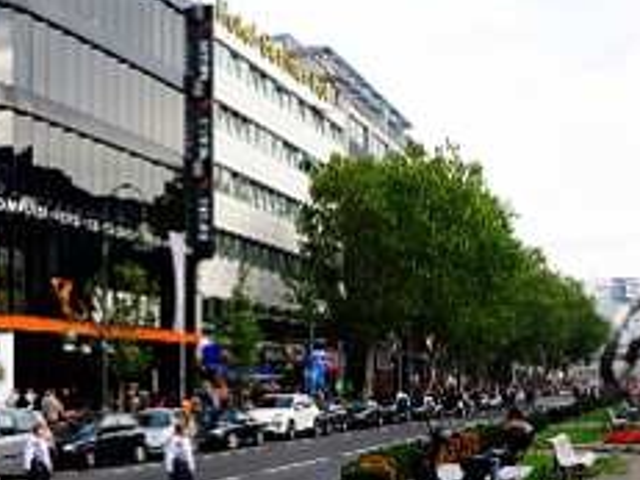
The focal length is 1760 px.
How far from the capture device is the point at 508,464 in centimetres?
2662

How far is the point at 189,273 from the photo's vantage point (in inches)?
3260

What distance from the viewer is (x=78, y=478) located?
40.2 metres

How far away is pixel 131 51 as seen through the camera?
7712 centimetres

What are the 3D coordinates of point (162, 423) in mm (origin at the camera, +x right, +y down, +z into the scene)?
(-3966, 4793, 48413)

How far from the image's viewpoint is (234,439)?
55.8 m

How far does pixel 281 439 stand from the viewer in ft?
203

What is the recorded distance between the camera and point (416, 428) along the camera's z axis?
7200cm

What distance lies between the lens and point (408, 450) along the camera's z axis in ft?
95.8

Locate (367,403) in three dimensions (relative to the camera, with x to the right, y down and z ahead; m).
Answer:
(2.04, 6.80, 74.78)

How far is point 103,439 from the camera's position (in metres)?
45.5

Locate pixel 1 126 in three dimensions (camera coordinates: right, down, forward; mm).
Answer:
(-10973, -4066, 66643)
